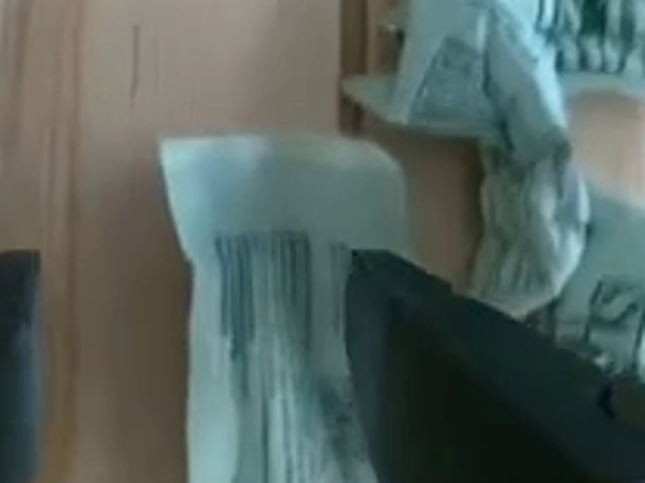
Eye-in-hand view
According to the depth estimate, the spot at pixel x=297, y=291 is 12.5 cm from the camera.
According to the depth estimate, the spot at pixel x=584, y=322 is 13.0 cm from the camera.
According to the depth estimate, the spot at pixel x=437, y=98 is 12.2 cm from the camera.
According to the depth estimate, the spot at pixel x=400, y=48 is 13.5 cm from the camera.
